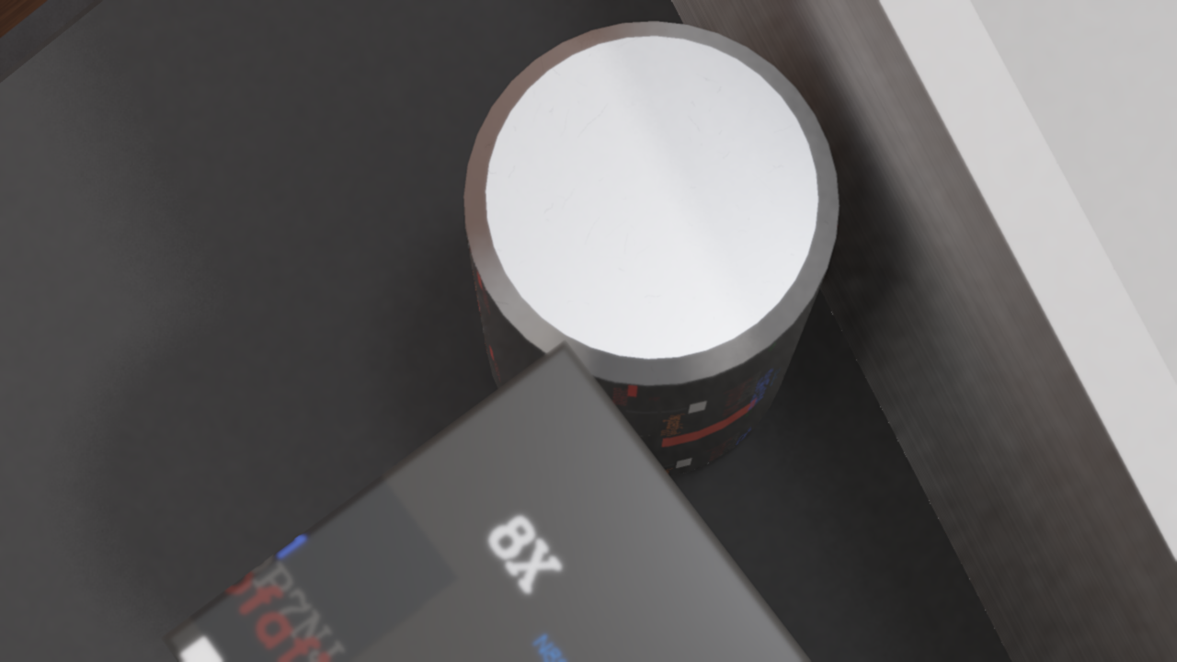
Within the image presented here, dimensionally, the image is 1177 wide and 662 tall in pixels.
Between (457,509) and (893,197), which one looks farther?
(893,197)

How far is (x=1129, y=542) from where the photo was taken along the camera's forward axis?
1.457ft

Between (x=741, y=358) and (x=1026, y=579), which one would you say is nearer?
(x=741, y=358)

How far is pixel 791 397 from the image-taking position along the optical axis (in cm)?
59.9

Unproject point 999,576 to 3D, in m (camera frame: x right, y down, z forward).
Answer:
(0.083, 0.050, 0.560)

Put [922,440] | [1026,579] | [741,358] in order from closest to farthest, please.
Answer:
[741,358] < [1026,579] < [922,440]

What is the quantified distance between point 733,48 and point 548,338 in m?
0.06

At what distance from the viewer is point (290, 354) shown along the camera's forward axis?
1.971ft

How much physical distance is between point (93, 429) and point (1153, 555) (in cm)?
25.6

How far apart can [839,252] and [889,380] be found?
1.22 inches

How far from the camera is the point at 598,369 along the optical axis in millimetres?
479

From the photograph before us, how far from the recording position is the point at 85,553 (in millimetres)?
592

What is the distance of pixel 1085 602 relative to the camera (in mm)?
495

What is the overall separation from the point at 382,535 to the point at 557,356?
2.6 cm

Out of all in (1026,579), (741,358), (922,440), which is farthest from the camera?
(922,440)

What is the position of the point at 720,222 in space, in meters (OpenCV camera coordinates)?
(0.023, -0.019, 0.481)

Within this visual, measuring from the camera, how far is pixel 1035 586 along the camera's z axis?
0.53m

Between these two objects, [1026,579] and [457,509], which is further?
[1026,579]

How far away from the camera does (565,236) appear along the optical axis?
48.1 centimetres

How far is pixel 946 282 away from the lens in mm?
484

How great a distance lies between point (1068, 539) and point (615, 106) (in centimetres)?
11.0

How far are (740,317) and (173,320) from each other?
0.17 metres

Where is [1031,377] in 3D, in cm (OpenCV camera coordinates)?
(7.3, 0.8, 45.7)
